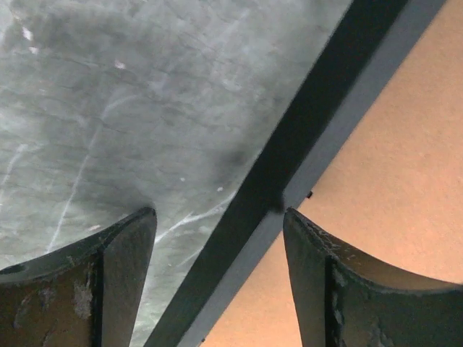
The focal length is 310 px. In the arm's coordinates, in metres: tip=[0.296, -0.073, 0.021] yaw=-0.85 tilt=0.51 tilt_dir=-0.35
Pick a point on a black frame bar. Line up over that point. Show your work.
Black frame bar: at (382, 27)
Where the gripper would land: (205, 194)
Gap right in the picture ≈ 0.069 m
Gap up in the picture ≈ 0.077 m
Picture right, in the arm's axes = (cos(yaw), sin(yaw)) = (cos(-0.85), sin(-0.85)) = (0.660, -0.751)
Picture up, in the arm's axes = (-sin(yaw), cos(yaw)) = (0.751, 0.660)
Move = gap right × picture right + gap up × picture up = 0.069 × (0.660, -0.751) + 0.077 × (0.751, 0.660) = (0.103, -0.001) m
New position = tip + move = (0.296, -0.073) + (0.103, -0.001) = (0.399, -0.074) m
Distance to move = √(0.103² + (-0.001)²) = 0.103 m
Already lined up (within 0.02 m)? 0.103 ≥ 0.02, so no
